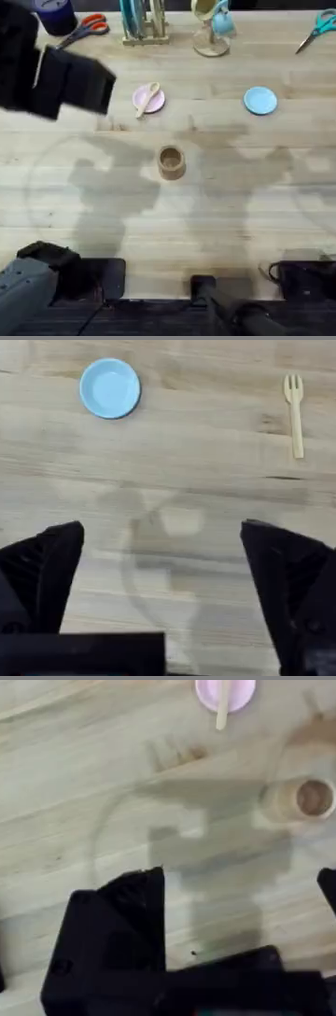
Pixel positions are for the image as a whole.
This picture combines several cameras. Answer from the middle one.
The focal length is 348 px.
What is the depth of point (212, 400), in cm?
47.1
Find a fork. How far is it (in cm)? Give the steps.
Pixel: (295, 401)
Edge pixels: (293, 374), (294, 458)
Apparent size = √((294 - 293)² + (458 - 374)²) = 84 px
True size ≈ 11.4 cm
Depth = focal length × true size / apparent size = 348 × 11.4 / 84 = 47.2 cm
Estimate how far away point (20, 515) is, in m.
0.46
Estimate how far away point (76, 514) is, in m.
0.46
